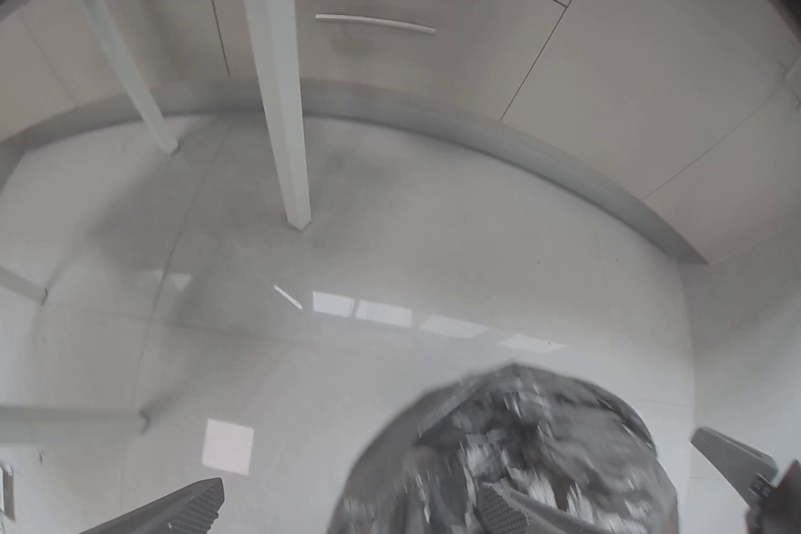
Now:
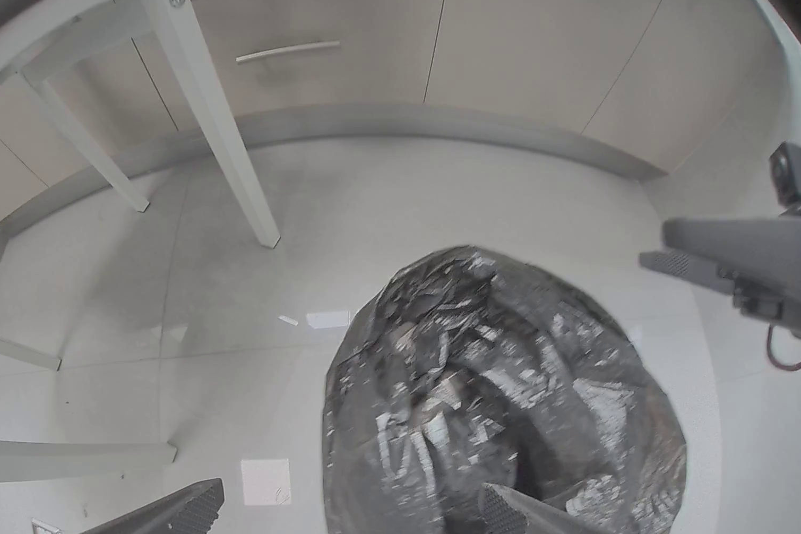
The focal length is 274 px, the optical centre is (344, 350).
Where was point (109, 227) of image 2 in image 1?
[131, 162]
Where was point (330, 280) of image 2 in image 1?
[353, 282]
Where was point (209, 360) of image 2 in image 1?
[203, 336]
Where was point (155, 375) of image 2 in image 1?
[141, 336]
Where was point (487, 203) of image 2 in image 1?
[531, 243]
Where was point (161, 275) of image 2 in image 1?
[173, 228]
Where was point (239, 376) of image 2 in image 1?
[231, 361]
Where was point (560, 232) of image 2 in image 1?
[593, 294]
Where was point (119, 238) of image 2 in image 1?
[138, 176]
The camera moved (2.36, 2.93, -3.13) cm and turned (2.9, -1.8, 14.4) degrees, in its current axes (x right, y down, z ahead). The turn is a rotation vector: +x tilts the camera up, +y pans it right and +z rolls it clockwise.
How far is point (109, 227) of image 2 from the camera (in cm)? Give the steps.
In image 1: (131, 162)
Lens distortion: too large to triangulate
Depth by eye: about 45.7 cm
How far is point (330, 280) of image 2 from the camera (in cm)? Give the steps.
In image 1: (353, 282)
Lens distortion: small
Corrected for the turn = (353, 282) rotated by (-2.9, 1.8, -14.4) degrees = (346, 295)
Shift in x = 346 - 330 = 16 px
Pixels from centre = 346 - 344 = 2 px
Depth = (focal length * move right - pixels from centre * move ahead) / shift = (274 * 2.36 - 2 * (-3.13)) / 16 = (646.64 - (-6.26)) / 16 = 652.9 / 16 = 40.8 cm
